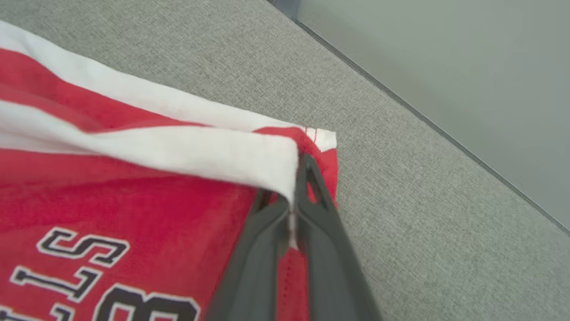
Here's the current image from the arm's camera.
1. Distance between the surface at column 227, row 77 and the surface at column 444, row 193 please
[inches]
5.4 inches
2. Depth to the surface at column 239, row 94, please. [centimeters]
17.4 centimeters
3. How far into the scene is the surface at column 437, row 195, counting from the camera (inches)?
6.9 inches
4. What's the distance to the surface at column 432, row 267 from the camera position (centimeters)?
16.6 centimeters
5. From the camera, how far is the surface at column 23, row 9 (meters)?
0.160 meters
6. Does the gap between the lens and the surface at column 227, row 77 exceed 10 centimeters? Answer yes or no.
yes
